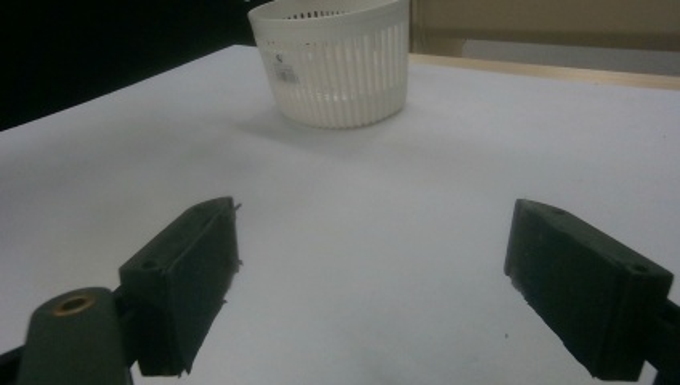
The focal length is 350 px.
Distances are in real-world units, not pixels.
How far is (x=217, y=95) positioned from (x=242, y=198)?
0.238m

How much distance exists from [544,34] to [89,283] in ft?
5.632

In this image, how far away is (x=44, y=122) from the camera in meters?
0.451

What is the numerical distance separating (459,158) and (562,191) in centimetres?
7.5

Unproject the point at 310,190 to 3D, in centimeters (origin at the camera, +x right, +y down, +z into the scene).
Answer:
(-2.2, -0.2, 26.9)

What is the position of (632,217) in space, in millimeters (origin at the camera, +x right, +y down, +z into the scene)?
(175, 15, 207)

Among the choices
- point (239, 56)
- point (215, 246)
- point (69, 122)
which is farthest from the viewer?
point (239, 56)

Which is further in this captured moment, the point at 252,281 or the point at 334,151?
the point at 334,151

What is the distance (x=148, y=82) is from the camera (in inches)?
20.85

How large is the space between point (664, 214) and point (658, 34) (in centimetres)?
150.0

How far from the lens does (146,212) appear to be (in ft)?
0.897

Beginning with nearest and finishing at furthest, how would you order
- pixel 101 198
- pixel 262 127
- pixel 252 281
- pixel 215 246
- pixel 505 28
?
pixel 215 246, pixel 252 281, pixel 101 198, pixel 262 127, pixel 505 28

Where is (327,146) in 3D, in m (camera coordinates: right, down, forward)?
(-0.010, -0.041, 0.317)

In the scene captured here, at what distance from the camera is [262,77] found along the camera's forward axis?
1.578 feet

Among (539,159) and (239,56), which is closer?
(539,159)

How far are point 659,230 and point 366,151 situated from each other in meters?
0.199

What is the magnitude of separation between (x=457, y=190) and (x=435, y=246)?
5.7 cm

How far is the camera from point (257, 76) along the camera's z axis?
19.38 inches

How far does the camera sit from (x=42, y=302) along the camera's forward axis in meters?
0.212

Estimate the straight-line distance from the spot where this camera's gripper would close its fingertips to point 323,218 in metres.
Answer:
0.132

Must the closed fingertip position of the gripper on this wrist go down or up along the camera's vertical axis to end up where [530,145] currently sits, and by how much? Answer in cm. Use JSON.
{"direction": "up", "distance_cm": 4.4}

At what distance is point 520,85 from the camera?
36.2 centimetres

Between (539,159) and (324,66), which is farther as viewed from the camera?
(324,66)

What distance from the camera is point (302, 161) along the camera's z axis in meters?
0.303

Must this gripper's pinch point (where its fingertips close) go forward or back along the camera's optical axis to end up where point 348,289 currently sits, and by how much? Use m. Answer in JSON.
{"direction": "forward", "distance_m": 0.082}

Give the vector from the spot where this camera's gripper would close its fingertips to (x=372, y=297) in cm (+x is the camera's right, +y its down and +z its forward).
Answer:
(0.9, 5.0, 7.5)

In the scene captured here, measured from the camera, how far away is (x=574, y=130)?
28.5cm
